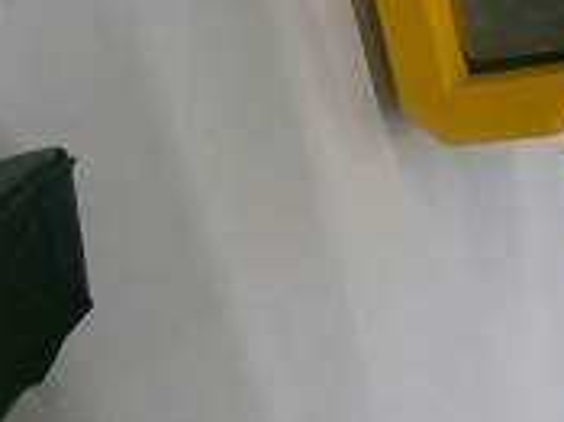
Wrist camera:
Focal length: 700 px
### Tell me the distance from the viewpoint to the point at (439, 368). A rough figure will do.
approx. 9 inches

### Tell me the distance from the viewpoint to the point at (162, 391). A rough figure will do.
approx. 5 inches

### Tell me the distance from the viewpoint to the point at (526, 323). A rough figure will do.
approx. 12 inches

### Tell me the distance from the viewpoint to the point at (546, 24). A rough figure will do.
approx. 7 inches

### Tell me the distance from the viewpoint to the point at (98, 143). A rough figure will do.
approx. 5 inches

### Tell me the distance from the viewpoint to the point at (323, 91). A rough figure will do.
approx. 7 inches

